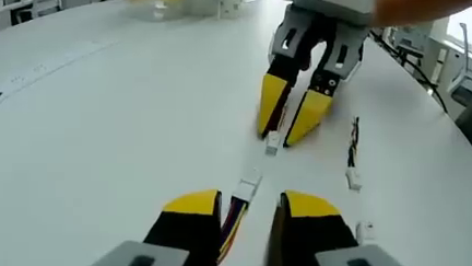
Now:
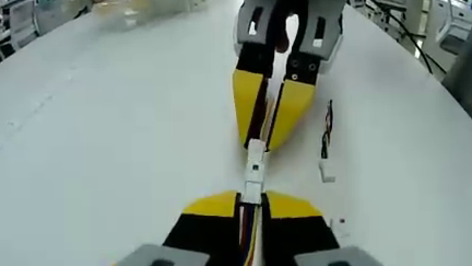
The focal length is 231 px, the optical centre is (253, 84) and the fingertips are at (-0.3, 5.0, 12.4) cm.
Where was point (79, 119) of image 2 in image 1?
[95, 90]
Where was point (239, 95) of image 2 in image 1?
[266, 94]
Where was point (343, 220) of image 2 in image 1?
[371, 225]
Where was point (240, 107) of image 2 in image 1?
[265, 104]
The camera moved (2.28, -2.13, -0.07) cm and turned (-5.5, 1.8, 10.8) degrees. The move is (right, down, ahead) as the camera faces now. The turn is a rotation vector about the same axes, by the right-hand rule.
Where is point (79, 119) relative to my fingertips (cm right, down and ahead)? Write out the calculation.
Same point in image 1: (95, 90)
Lens distortion: too large to triangulate
Depth by eye ≈ 20.6 cm
Right of the camera ≈ -19.9 cm
Down from the camera ≈ 4.0 cm
From the fingertips = (right, down, depth) - fingertips = (-19.9, 4.0, 20.6) - (-0.3, 5.0, 12.4) = (-19.6, -1.0, 8.2) cm
Between the fingers? no
